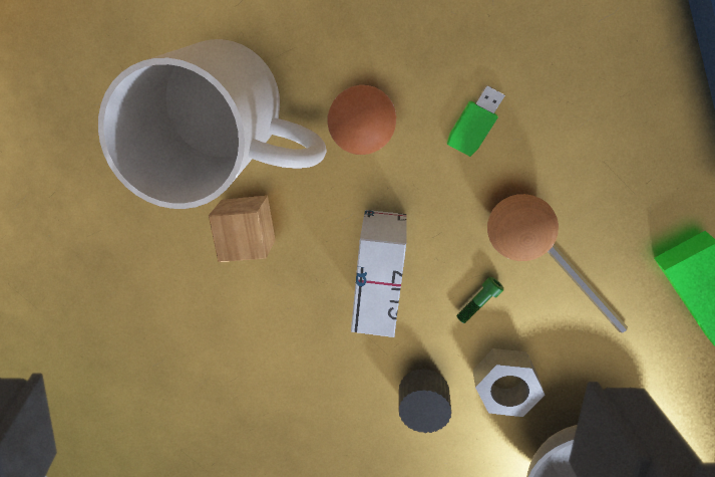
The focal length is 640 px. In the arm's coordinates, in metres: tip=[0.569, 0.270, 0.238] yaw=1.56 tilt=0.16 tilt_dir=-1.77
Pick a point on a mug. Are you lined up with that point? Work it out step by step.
Mug: pixel (194, 125)
Where the gripper would land: (378, 106)
Offset right in the picture ≈ -0.117 m
Offset up in the picture ≈ -0.021 m
Picture right, in the arm's axes = (cos(yaw), sin(yaw)) = (cos(1.56), sin(1.56)) = (0.011, 1.000)
Picture up, in the arm's axes = (-sin(yaw), cos(yaw)) = (-1.000, 0.011)
Move = offset right × picture right + offset up × picture up = -0.117 × (0.011, 1.000) + (-0.021) × (-1.000, 0.011) = (0.020, -0.117) m
Target = tip + move = (0.569, 0.270) + (0.020, -0.117) = (0.589, 0.153) m
Distance to move = √(0.020² + (-0.117)²) = 0.119 m
Lined up (within 0.02 m)? 0.119 ≥ 0.02, so no
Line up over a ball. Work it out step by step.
Ball: pixel (361, 120)
Where the gripper would land: (378, 106)
Offset right in the picture ≈ -0.009 m
Offset up in the picture ≈ -0.006 m
Picture right, in the arm's axes = (cos(yaw), sin(yaw)) = (cos(1.56), sin(1.56)) = (0.011, 1.000)
Picture up, in the arm's axes = (-sin(yaw), cos(yaw)) = (-1.000, 0.011)
Move = offset right × picture right + offset up × picture up = -0.009 × (0.011, 1.000) + (-0.006) × (-1.000, 0.011) = (0.006, -0.009) m
Target = tip + move = (0.569, 0.270) + (0.006, -0.009) = (0.575, 0.261) m
Distance to move = √(0.006² + (-0.009)²) = 0.011 m
Lined up to begin with (within 0.02 m)? 0.011 < 0.02, so yes
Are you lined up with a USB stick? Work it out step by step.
USB stick: pixel (475, 122)
Where the gripper would land: (378, 106)
Offset right in the picture ≈ 0.056 m
Offset up in the picture ≈ -0.011 m
Picture right, in the arm's axes = (cos(yaw), sin(yaw)) = (cos(1.56), sin(1.56)) = (0.011, 1.000)
Picture up, in the arm's axes = (-sin(yaw), cos(yaw)) = (-1.000, 0.011)
Move = offset right × picture right + offset up × picture up = 0.056 × (0.011, 1.000) + (-0.011) × (-1.000, 0.011) = (0.012, 0.056) m
Target = tip + move = (0.569, 0.270) + (0.012, 0.056) = (0.581, 0.326) m
Distance to move = √(0.012² + 0.056²) = 0.057 m
Lined up (within 0.02 m)? 0.057 ≥ 0.02, so no
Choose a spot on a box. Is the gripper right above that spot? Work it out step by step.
Box: pixel (379, 273)
Where the gripper would land: (378, 106)
Offset right in the picture ≈ 0.006 m
Offset up in the picture ≈ -0.093 m
Picture right, in the arm's axes = (cos(yaw), sin(yaw)) = (cos(1.56), sin(1.56)) = (0.011, 1.000)
Picture up, in the arm's axes = (-sin(yaw), cos(yaw)) = (-1.000, 0.011)
Move = offset right × picture right + offset up × picture up = 0.006 × (0.011, 1.000) + (-0.093) × (-1.000, 0.011) = (0.093, 0.005) m
Target = tip + move = (0.569, 0.270) + (0.093, 0.005) = (0.662, 0.275) m
Distance to move = √(0.093² + 0.005²) = 0.093 m
Lined up (within 0.02 m)? 0.093 ≥ 0.02, so no
